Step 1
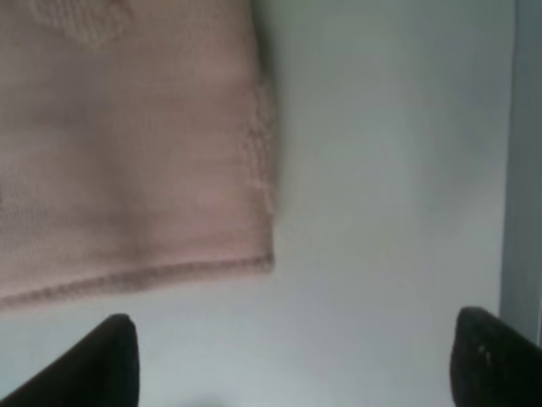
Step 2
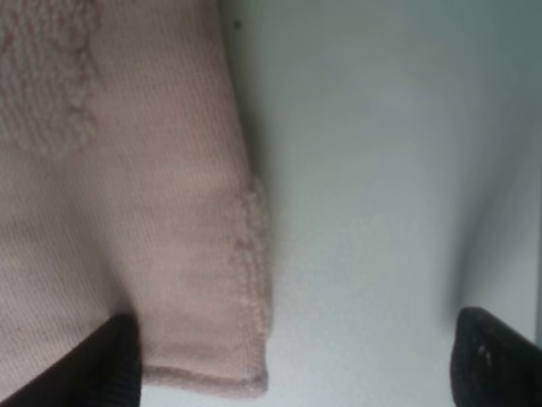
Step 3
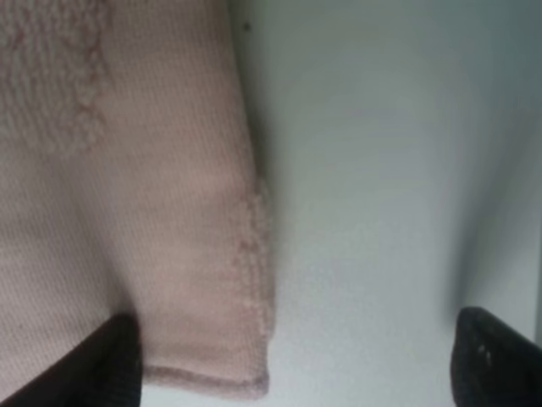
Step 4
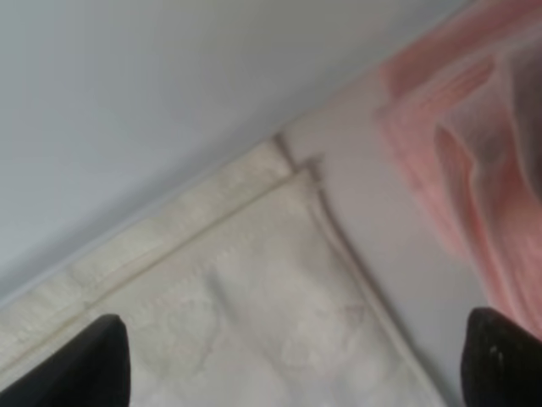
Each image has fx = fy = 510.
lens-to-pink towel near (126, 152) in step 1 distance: 13.4 centimeters
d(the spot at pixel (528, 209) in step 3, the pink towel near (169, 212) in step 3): 7.9 centimeters
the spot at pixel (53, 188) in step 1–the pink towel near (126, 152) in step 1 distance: 2.2 centimeters
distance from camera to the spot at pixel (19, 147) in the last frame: 16.3 centimeters
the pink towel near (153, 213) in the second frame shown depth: 10.9 centimeters
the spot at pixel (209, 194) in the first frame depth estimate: 13.9 centimeters
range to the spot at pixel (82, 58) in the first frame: 12.6 centimeters
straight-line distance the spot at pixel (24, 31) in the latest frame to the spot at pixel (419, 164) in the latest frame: 15.2 centimeters
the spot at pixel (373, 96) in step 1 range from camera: 13.2 centimeters
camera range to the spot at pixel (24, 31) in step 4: 15.5 centimeters
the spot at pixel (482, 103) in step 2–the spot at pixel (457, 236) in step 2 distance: 3.0 centimeters
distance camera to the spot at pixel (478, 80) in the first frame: 13.3 centimeters
